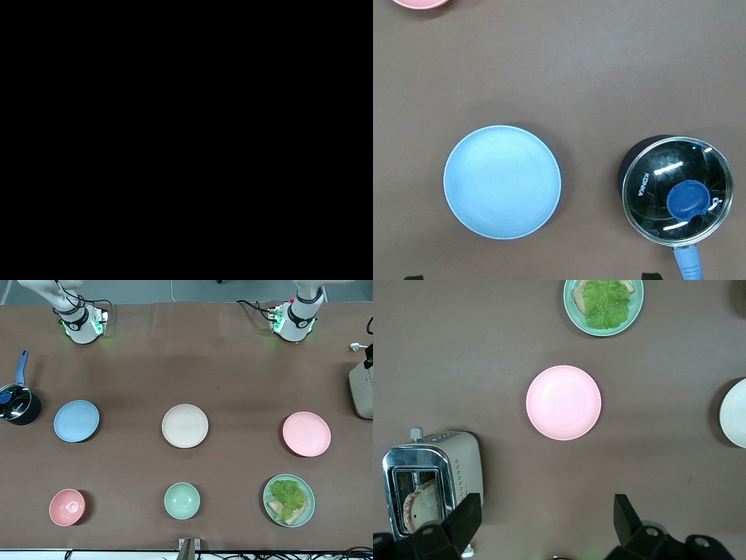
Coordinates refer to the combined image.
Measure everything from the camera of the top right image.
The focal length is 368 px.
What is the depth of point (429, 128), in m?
0.63
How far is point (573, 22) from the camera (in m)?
0.60
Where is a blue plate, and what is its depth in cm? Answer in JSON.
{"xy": [502, 180], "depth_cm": 64.4}
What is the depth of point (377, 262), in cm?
66.2
